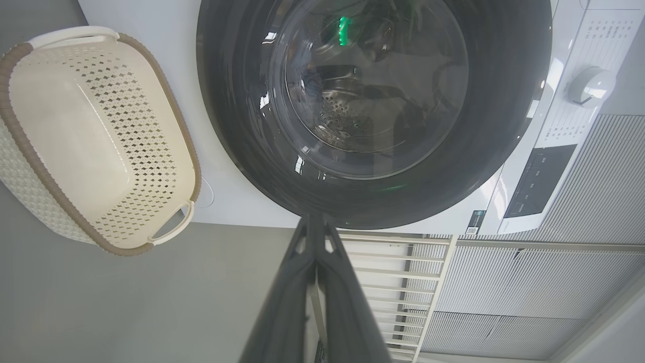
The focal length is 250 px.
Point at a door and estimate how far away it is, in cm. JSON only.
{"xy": [237, 101], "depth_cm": 36.3}
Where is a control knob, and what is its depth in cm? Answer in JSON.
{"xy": [589, 85], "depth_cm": 31.0}
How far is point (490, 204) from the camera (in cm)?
44.1
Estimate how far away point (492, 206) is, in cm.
44.2
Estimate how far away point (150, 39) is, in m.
0.369
